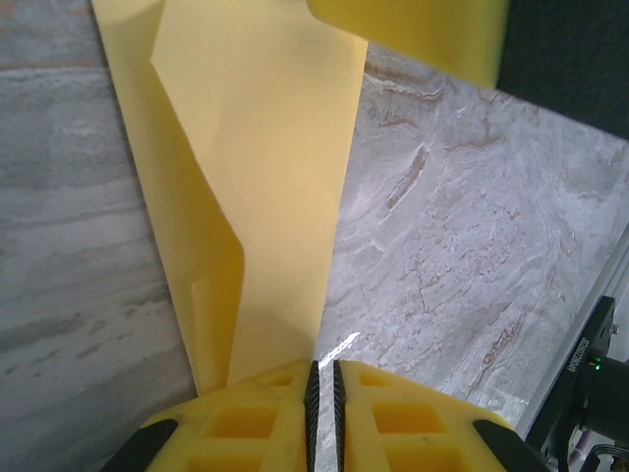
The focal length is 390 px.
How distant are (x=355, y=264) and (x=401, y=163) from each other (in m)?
0.032

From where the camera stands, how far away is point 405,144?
111mm

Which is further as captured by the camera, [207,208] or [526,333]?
[526,333]

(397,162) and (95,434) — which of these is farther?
(397,162)

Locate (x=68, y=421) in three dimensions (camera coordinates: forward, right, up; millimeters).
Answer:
(61, -40, -30)

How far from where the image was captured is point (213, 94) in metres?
0.067

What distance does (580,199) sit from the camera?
0.256m

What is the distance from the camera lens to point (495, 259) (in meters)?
0.171

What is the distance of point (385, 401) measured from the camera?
2.74 inches

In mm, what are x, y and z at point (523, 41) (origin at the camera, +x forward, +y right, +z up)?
(42, 22, 21)

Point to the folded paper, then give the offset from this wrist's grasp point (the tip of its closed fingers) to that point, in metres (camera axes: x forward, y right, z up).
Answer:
(265,177), offset (-0.015, -0.012, 0.047)

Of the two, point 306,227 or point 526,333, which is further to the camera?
point 526,333

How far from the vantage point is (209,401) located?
0.069m

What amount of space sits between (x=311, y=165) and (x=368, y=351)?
0.061m

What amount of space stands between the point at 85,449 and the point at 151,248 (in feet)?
0.116

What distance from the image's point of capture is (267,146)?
7.7 cm

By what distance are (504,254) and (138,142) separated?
166 mm

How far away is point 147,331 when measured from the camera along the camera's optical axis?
0.068m
